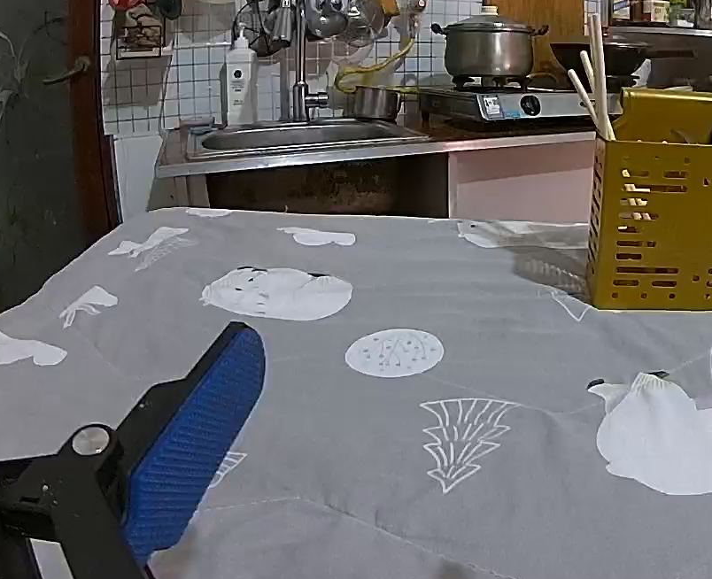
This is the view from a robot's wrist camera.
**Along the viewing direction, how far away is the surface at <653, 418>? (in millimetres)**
about 261 mm

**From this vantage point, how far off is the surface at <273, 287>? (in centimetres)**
about 44.7 cm

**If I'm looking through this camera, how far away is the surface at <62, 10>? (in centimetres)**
about 127.2 cm

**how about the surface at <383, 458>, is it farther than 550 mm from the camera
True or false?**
false

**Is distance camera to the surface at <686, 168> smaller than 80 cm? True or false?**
true

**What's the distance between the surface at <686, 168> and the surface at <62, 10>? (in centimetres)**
about 160.7 cm

